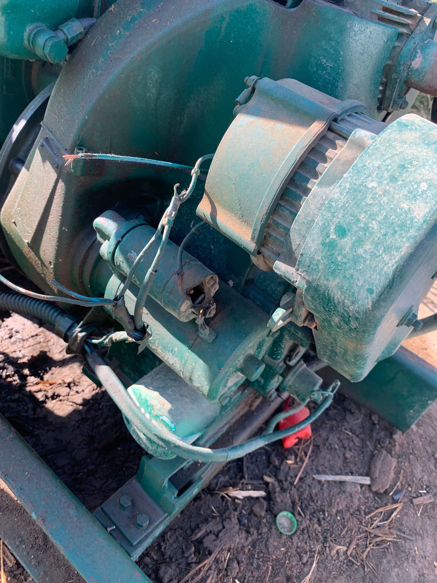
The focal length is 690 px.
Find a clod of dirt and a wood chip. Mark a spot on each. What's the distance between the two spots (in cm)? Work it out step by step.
Clod of dirt: at (381, 471), depth ≈ 83.8 cm
Wood chip: at (344, 478), depth ≈ 82.8 cm
Offset across the image ≈ 4.8 cm
Depth offset = 83.8 - 82.8 = 1.0 cm
Total distance = √(offset across the image² + depth offset²) = √(4.8² + 1.0²) = 4.9 cm
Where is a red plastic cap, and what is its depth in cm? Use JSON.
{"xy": [294, 421], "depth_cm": 84.9}
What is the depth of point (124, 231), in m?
0.62
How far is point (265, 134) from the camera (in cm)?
54.8
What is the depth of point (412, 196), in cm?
49.4
